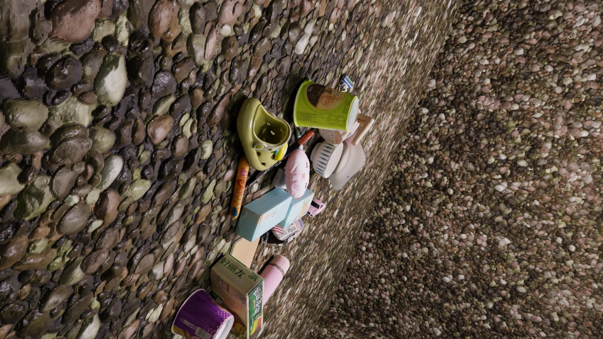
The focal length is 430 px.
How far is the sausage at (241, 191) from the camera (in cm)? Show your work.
Opposite edges: (245, 157), (233, 218)
Real size across the line of sight: about 12.8 cm
Size in pixels = sqrt((245 - 233)^2 + (218 - 157)^2) = 62 px
Distance from the camera = focal length * real size / size in pixels = 430 * 12.8 / 62 = 88.8 cm
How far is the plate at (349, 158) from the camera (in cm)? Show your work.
Opposite edges: (357, 132), (334, 189)
Real size across the line of sight: about 19.0 cm
Size in pixels = sqrt((357 - 334)^2 + (189 - 132)^2) = 61 px
Distance from the camera = focal length * real size / size in pixels = 430 * 19.0 / 61 = 133.9 cm
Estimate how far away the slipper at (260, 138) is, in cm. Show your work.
Opposite edges: (255, 97), (255, 169)
Real size across the line of sight: about 13.4 cm
Size in pixels = 169 - 97 = 72 px
Distance from the camera = focal length * real size / size in pixels = 430 * 13.4 / 72 = 80.0 cm
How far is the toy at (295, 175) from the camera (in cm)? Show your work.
Opposite edges: (299, 147), (299, 198)
Real size across the line of sight: about 12.8 cm
Size in pixels = 198 - 147 = 51 px
Distance from the camera = focal length * real size / size in pixels = 430 * 12.8 / 51 = 107.9 cm
